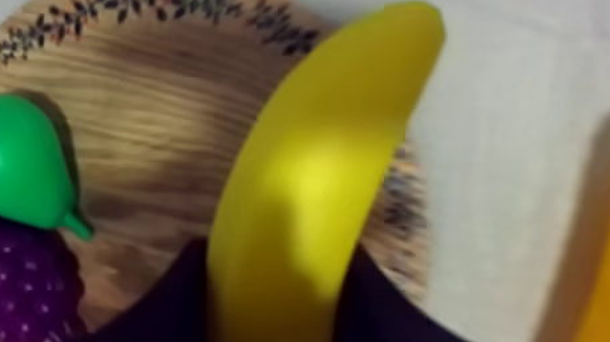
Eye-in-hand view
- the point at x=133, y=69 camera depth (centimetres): 26
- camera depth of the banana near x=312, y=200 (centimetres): 10
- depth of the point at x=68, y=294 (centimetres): 25
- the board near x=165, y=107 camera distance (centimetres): 26
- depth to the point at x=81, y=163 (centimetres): 27
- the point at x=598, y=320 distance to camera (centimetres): 26
